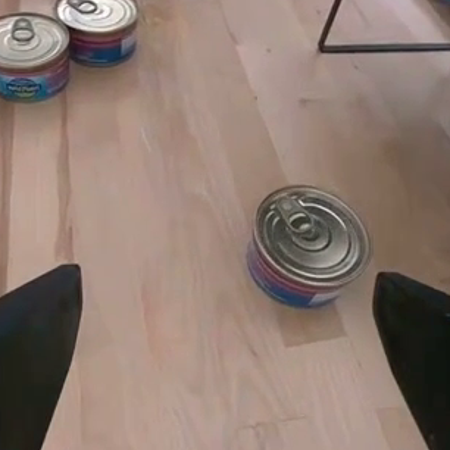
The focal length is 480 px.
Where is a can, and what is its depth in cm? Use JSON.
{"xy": [309, 246], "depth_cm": 33.4}
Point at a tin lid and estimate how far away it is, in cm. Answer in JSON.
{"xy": [21, 40], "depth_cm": 43.9}
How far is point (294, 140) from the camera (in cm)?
45.8
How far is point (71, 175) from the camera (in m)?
0.404
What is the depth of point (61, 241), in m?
0.364
